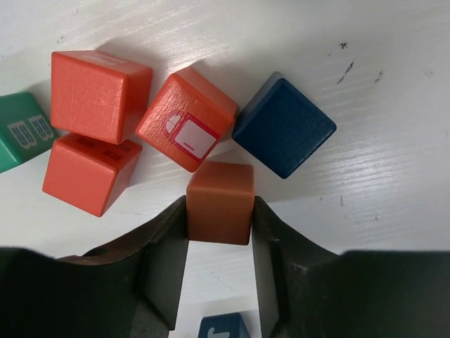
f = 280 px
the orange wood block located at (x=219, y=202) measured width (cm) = 2.9
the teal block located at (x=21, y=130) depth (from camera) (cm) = 12.5
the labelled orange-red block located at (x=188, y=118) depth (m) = 0.103
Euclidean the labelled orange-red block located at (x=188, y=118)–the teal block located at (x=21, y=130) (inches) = 3.3
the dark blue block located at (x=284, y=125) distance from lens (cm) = 10.3
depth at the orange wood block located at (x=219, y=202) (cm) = 11.9
